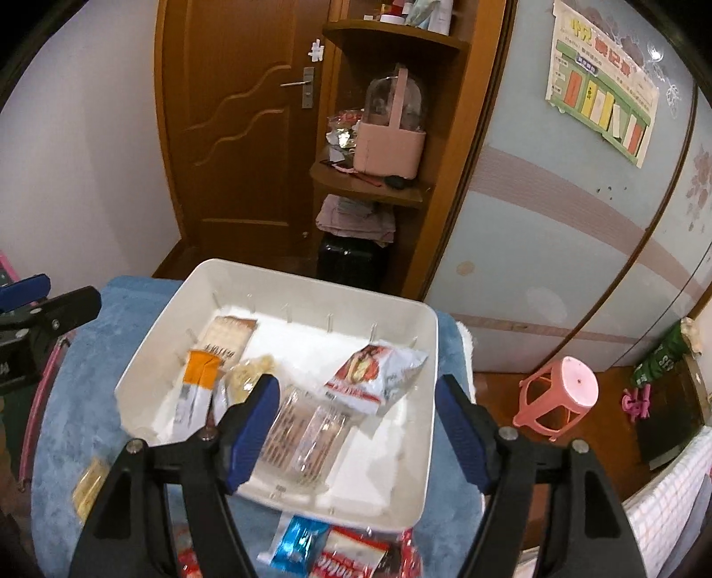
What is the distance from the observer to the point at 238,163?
1.081 m

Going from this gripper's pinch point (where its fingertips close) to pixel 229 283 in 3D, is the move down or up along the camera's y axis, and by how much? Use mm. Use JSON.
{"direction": "up", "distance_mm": 67}

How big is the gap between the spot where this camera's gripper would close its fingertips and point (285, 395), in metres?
0.148

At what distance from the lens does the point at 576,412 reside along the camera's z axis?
2.415ft

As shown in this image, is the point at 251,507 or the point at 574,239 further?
the point at 574,239

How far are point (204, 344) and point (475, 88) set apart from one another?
2.005 ft

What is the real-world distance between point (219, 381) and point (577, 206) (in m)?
0.843

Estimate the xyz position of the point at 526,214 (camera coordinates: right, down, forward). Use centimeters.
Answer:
(41.6, -22.6, 54.8)

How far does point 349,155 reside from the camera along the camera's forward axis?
756mm

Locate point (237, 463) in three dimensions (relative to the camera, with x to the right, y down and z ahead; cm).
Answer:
(-3.6, 4.7, 6.6)

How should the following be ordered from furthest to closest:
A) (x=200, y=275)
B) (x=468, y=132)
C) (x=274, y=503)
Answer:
(x=468, y=132) → (x=200, y=275) → (x=274, y=503)

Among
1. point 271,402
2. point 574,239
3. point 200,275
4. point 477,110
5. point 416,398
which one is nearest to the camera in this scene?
point 271,402

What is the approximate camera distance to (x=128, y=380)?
0.202m

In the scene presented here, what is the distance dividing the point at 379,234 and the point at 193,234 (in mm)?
1182

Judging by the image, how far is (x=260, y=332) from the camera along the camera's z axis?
1.182ft

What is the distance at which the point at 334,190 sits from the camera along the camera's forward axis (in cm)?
62.8

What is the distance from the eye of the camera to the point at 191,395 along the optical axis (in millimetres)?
248

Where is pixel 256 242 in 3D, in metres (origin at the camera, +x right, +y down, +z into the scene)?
(-0.565, -0.355, 1.426)

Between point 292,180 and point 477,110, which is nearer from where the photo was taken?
point 477,110

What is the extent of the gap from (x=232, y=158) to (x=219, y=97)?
323 mm

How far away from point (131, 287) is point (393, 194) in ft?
2.009

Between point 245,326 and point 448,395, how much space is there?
31.3 centimetres

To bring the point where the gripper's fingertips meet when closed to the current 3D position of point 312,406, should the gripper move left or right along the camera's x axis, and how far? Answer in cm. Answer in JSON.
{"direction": "left", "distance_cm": 4.5}

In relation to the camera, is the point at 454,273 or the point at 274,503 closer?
the point at 274,503

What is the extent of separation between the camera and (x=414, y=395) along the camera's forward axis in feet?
0.972

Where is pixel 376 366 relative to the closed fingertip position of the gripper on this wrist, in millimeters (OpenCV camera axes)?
(19, 27, 150)

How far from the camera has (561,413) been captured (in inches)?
37.91
